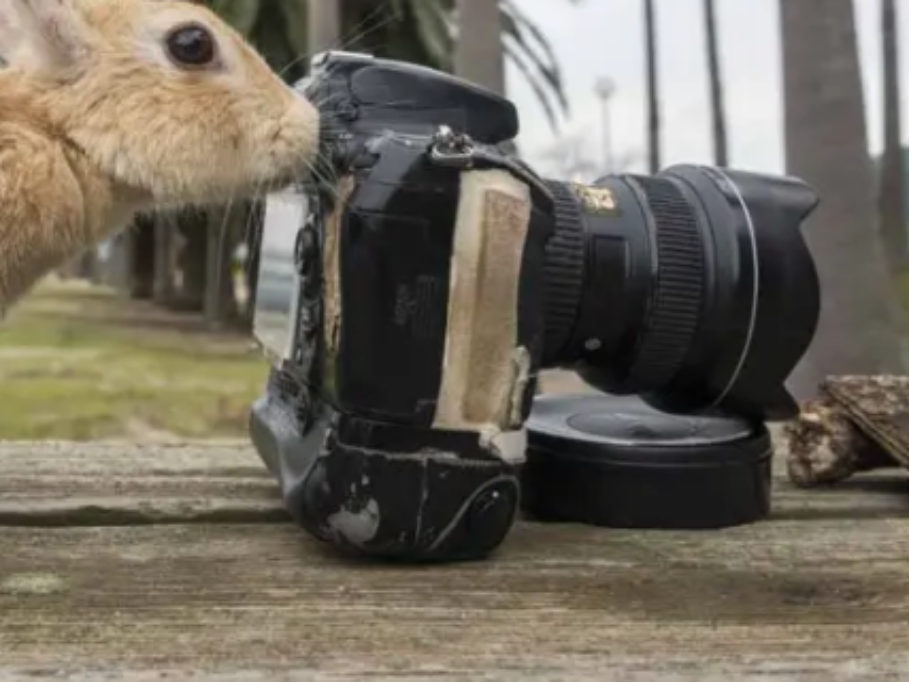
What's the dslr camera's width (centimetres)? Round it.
16cm.
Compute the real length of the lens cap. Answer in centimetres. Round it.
9cm.
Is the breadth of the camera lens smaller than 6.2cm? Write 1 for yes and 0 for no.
0
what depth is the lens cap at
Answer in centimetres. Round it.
71cm.
